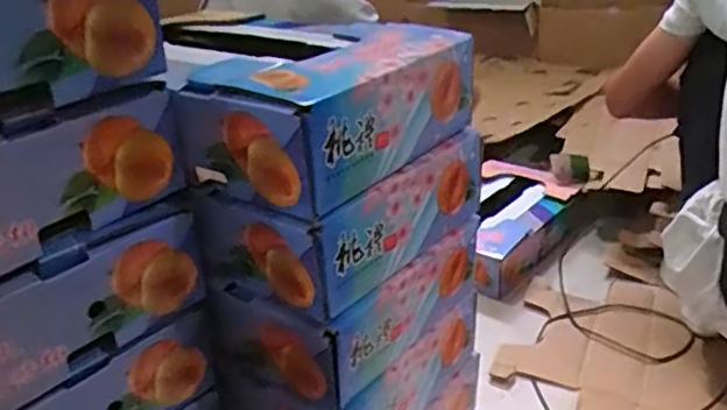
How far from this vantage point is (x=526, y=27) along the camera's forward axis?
252.7 cm

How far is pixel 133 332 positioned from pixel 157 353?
3.8 cm

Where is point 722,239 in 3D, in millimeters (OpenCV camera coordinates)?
(478, 46, 863)

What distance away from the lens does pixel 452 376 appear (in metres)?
0.745

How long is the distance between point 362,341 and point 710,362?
728 mm

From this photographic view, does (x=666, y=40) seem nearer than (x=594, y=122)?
Yes

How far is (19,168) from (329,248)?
0.224 metres

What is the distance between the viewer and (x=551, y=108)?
1.790 metres

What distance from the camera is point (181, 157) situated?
0.546 metres

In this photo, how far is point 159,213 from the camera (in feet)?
1.699

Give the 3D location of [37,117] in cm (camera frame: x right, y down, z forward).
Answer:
(-22.0, -5.9, 43.9)

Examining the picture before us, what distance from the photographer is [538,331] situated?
1.115 m

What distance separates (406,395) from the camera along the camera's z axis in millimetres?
663

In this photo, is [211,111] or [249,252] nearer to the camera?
[211,111]

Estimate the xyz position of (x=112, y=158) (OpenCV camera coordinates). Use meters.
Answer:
(-0.187, -0.034, 0.483)

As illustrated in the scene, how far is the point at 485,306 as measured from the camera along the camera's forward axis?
3.811 feet

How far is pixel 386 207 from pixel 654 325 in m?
0.756

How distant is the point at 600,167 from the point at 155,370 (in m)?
1.204

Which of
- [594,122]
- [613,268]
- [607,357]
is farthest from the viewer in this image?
[594,122]

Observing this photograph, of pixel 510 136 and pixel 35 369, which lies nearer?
pixel 35 369

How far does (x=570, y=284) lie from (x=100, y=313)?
3.135 ft

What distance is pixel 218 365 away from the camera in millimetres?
613

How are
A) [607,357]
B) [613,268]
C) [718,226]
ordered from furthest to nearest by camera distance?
[613,268]
[607,357]
[718,226]
